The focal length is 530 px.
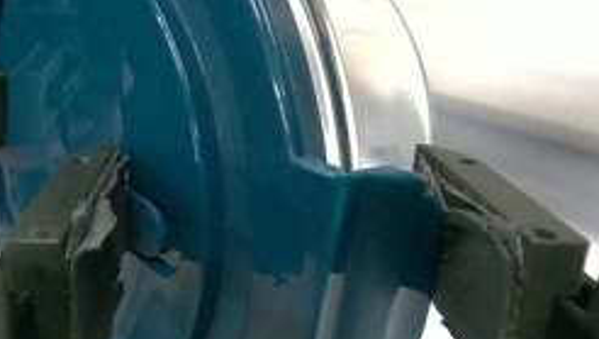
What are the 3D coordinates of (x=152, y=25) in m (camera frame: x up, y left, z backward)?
(0.024, 0.025, -0.087)

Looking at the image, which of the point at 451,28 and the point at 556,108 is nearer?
the point at 556,108

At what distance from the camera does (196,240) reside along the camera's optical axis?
8.6cm

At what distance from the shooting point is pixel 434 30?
1.128 feet

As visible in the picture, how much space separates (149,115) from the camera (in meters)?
0.090

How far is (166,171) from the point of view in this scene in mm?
89

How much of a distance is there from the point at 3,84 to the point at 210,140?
0.107m

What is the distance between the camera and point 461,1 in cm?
35.1

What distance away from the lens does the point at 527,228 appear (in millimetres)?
74

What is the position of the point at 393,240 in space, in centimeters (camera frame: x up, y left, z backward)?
(-0.9, -1.2, -7.0)

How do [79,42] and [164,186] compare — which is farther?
[79,42]

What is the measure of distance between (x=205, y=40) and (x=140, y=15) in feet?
0.056

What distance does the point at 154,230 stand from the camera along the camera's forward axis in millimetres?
90

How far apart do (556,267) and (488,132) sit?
9.35 inches

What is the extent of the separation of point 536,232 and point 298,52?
3.9 centimetres

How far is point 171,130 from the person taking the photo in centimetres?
8.6

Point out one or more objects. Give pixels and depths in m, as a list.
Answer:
- dark teal lid [122, 106]: 0.096 m

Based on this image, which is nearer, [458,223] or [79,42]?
[458,223]
